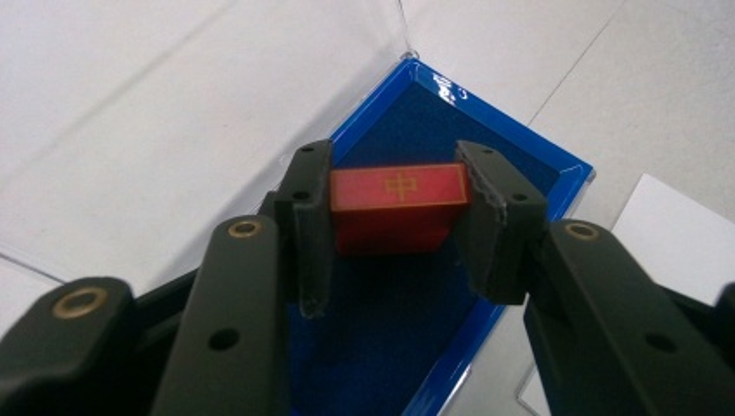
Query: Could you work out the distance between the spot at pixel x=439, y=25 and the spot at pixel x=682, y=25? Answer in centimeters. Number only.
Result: 11.8
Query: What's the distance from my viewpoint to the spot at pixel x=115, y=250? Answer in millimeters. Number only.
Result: 139
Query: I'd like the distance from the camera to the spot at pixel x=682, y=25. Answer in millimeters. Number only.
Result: 181
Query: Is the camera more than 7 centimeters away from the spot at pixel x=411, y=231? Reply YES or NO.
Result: YES.
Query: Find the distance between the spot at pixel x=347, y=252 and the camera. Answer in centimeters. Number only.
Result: 12.2
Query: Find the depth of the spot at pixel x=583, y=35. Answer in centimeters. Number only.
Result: 17.9
